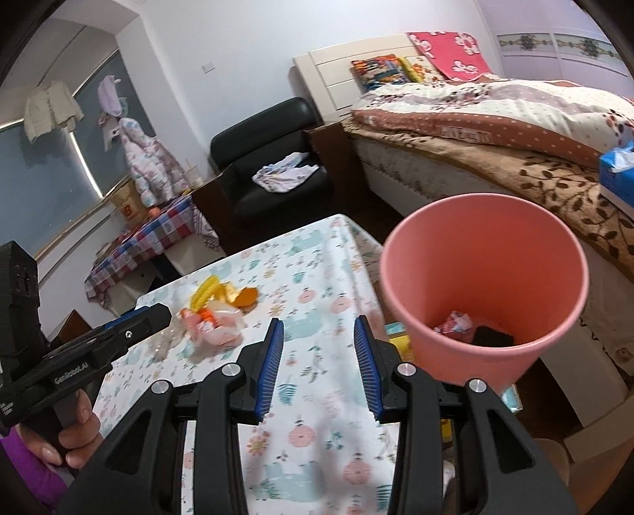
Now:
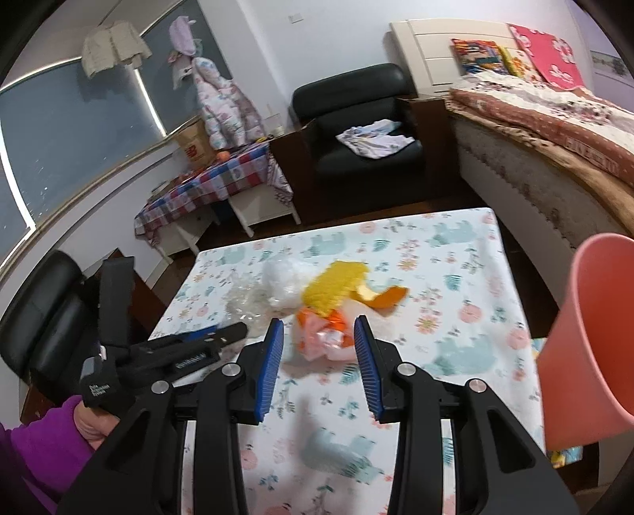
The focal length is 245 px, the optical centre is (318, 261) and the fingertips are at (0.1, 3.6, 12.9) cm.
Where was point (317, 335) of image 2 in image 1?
[197, 327]
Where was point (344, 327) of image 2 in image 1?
[212, 319]
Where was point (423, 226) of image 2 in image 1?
[284, 243]
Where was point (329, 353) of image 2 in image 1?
[206, 337]
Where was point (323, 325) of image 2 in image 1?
[198, 319]
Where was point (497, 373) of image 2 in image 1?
[323, 333]
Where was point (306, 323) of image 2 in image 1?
[186, 318]
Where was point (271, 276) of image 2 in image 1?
[176, 298]
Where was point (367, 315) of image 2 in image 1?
[231, 312]
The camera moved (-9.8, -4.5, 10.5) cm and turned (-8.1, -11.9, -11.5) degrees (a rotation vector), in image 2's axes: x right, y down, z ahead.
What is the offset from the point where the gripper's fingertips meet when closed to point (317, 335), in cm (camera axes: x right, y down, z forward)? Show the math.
In image 1: (197, 327)
Lens distortion: too large to triangulate
Depth by eye ≈ 19.0 cm
Right of the camera ≈ 0.0 cm
Down from the camera ≈ 6.0 cm
From the fingertips = (right, down, depth) - fingertips = (0.0, 6.0, 19.0) - (0.1, 3.6, 12.9) = (-0.1, 2.4, 6.1) cm
Between the fingers? no
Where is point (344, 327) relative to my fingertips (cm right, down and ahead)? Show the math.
In image 1: (212, 319)
Lens distortion: too large to triangulate
Depth by eye ≈ 19.2 cm
Right of the camera = (x - centre x) × depth / focal length = (344 - 318) × 19.2 / 245 = 2.0 cm
Down from the camera = (y - centre y) × depth / focal length = (327 - 261) × 19.2 / 245 = 5.2 cm
From the fingertips = (right, down, depth) - fingertips = (2.0, 5.2, 19.2) - (0.1, 3.6, 12.9) = (1.9, 1.6, 6.3) cm
Between the fingers? no
